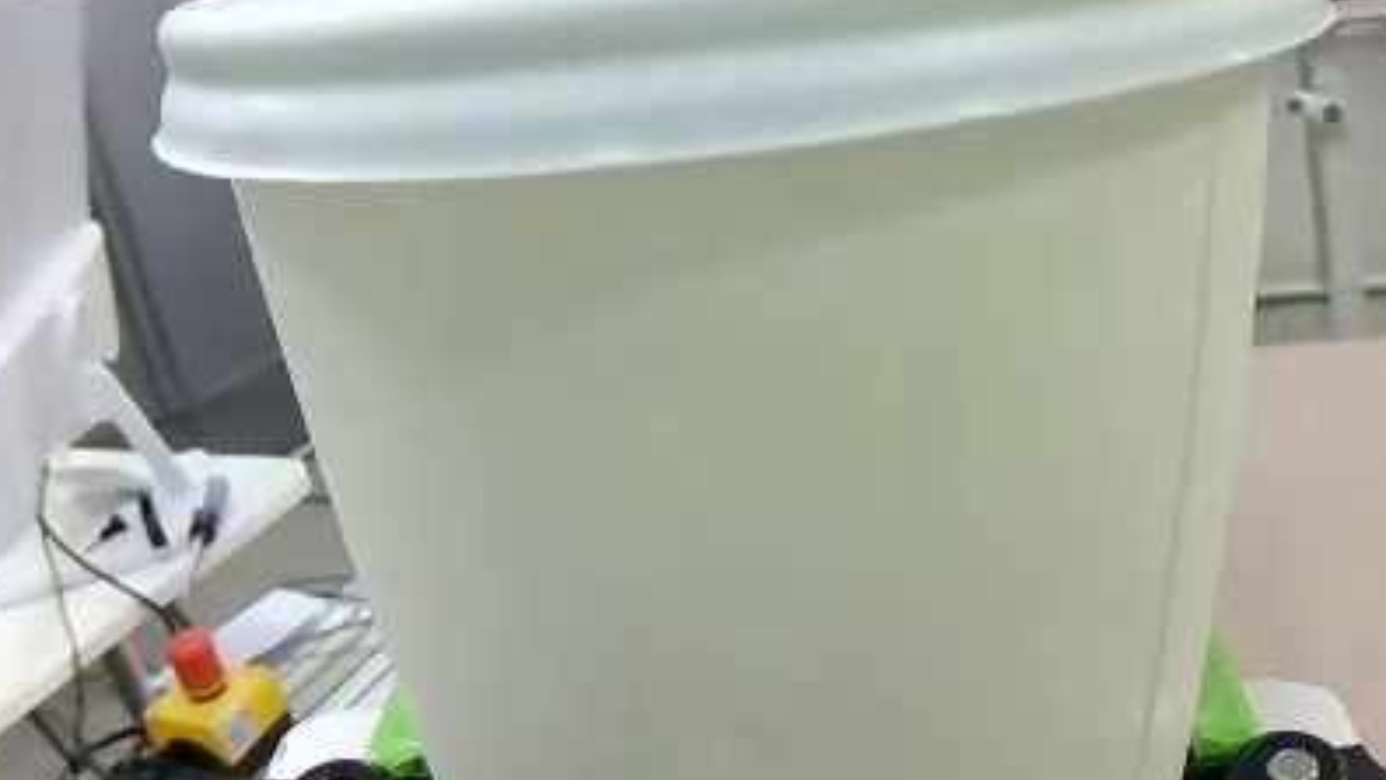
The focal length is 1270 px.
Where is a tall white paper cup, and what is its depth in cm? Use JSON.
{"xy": [754, 232], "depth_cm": 6.1}
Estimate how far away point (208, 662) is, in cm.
79.6
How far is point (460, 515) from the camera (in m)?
0.07
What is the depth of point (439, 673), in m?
0.08
